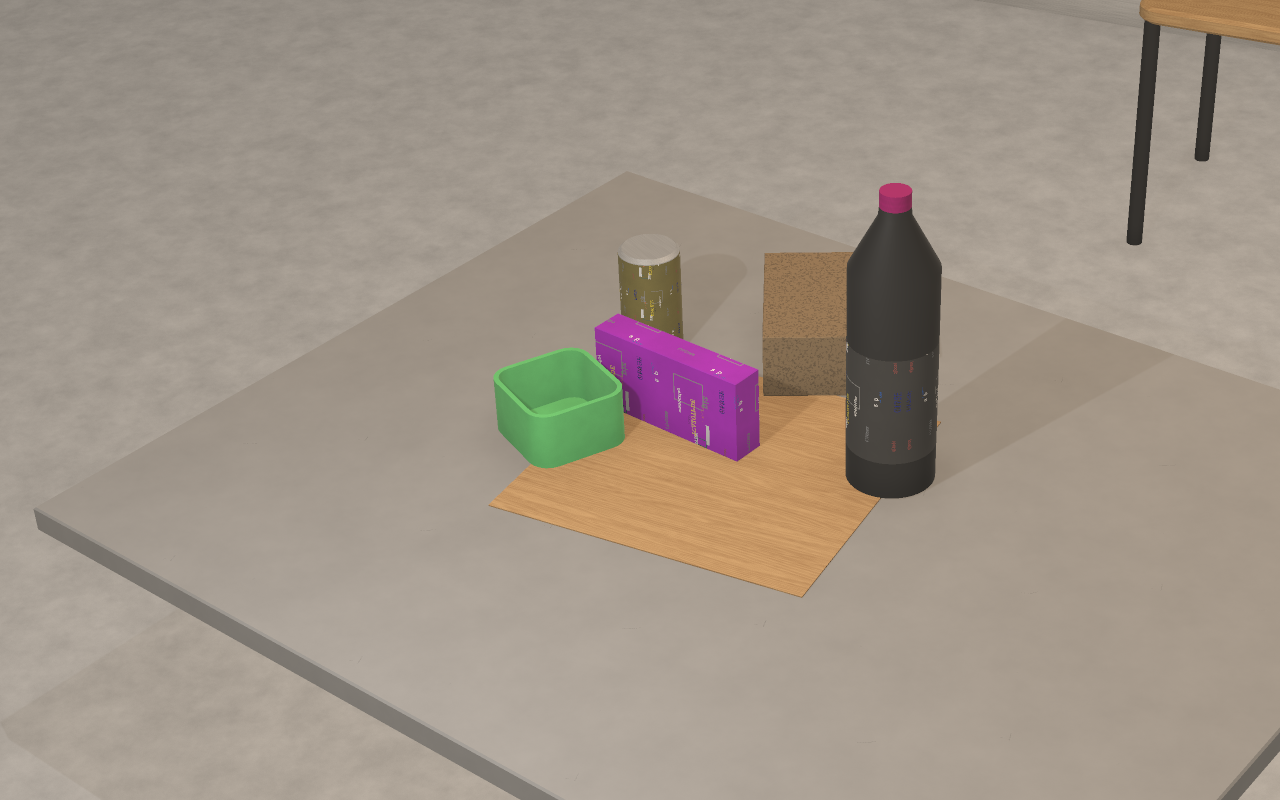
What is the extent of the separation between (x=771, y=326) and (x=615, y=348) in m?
0.166

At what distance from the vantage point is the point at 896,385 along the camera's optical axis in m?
2.095

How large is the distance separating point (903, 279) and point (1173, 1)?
6.563 ft

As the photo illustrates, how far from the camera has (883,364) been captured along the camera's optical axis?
2085 mm

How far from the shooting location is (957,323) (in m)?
2.443

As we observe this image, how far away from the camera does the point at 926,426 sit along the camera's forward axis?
2134mm

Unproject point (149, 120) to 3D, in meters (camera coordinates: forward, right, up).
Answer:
(4.706, -1.033, 0.589)

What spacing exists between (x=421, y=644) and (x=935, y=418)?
21.25 inches

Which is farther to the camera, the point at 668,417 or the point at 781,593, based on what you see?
the point at 668,417

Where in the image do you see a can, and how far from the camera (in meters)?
[651, 282], 2.349 meters

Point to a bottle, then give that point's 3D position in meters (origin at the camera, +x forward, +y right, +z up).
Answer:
[892,353], at (2.077, 0.235, 0.043)

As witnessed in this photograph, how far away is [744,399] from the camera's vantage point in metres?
2.201

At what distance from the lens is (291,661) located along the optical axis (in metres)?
2.015

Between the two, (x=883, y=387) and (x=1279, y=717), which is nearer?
(x=1279, y=717)

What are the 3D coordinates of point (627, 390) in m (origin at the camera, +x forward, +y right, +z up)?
(2.295, -0.013, 0.010)

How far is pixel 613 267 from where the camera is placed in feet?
8.481

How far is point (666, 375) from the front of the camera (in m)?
2.243

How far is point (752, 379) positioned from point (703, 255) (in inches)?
16.83

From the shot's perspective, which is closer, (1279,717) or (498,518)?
(1279,717)
